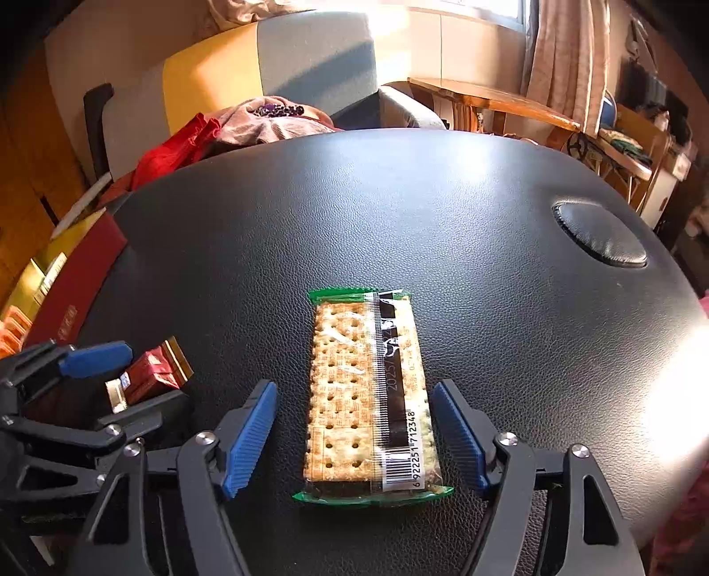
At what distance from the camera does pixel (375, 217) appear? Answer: ~8.2 in
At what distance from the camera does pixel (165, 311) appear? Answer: ~6.6 in
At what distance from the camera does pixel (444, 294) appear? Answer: ~6.2 in
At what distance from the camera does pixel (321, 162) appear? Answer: ~11.2 in
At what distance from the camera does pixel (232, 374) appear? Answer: ~5.3 in
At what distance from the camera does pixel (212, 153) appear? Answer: ~18.9 in
